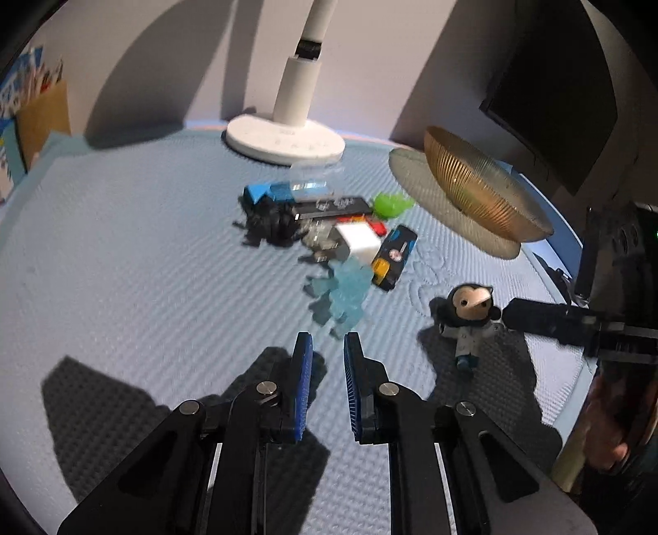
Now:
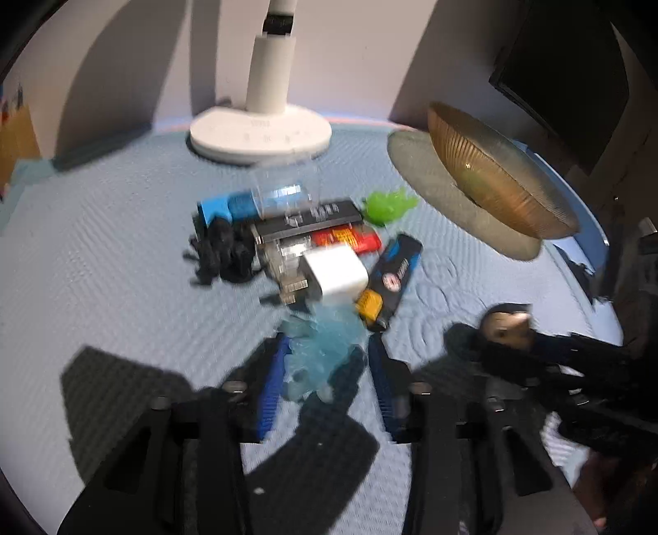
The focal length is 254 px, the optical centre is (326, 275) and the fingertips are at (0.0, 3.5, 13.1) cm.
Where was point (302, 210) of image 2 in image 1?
[328, 200]
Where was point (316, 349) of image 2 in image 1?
[338, 294]
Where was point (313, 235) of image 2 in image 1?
[336, 218]
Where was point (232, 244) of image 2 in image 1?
[278, 216]
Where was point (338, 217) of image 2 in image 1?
[354, 208]
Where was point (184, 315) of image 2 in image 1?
[237, 265]
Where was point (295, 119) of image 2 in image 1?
[315, 132]
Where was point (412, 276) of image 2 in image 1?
[410, 256]
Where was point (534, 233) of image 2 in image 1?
[512, 236]
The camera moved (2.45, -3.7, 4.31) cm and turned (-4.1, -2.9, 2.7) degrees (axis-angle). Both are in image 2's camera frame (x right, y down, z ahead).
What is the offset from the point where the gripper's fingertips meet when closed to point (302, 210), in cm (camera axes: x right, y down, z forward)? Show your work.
Same point in image 1: (328, 200)
Lens distortion: small
Without the rotation = (328, 200) rotated by (4.1, 2.9, -2.7) degrees = (337, 179)
Disparity in x = 337 - 302 = 35 px
Pixels from centre = 337 - 326 = 11 px
Depth = (focal length × move right - pixels from centre × move ahead) / disparity = (254 × 2.45 - 11 × 4.31) / 35 = (622.3 - 47.41) / 35 = 574.89 / 35 = 16.4 cm
Right of the camera = (x - centre x) × depth / focal length = (302 - 326) × 16.4 / 254 = -1.5 cm
Down from the camera = (y - centre y) × depth / focal length = (210 - 275) × 16.4 / 254 = -4.2 cm
Offset = (right, down, depth) - fingertips = (-1.5, -4.2, 16.4) - (0.0, 3.5, 13.1) = (-1.5, -7.7, 3.3) cm
Between the fingers? no
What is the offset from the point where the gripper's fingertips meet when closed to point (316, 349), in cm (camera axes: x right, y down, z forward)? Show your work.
Same point in image 1: (338, 294)
Lens distortion: small
Without the rotation = (338, 294) rotated by (4.1, 2.9, -2.7) degrees = (351, 275)
Disparity in y = 275 - 349 = -74 px
Pixels from centre = 275 - 275 = 0 px
Depth = (focal length × move down - pixels from centre × move ahead) / disparity = (254 × (-3.7) - 0 × 4.31) / (-74) = (-939.8 - 0) / (-74) = -939.8 / (-74) = 12.7 cm
Right of the camera = (x - centre x) × depth / focal length = (316 - 326) × 12.7 / 254 = -0.5 cm
Down from the camera = (y - centre y) × depth / focal length = (349 - 275) × 12.7 / 254 = 3.7 cm
Offset = (right, down, depth) - fingertips = (-0.5, 3.7, 12.7) - (0.0, 3.5, 13.1) = (-0.5, 0.2, -0.4) cm
Between the fingers? yes
